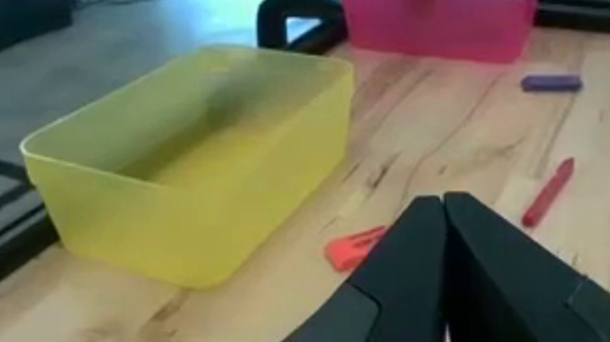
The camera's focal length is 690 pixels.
If the robot kept only the left half of the image, would the blue eraser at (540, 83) still be visible?
A. no
B. yes
A
Gust hitting the blue eraser on its outward-facing side: would it move left or right in the photo?
A. left
B. right
A
Which way should the yellow bin at (181, 164) slide to get closer to the centre of the photo, left or right?
A. left
B. right
B
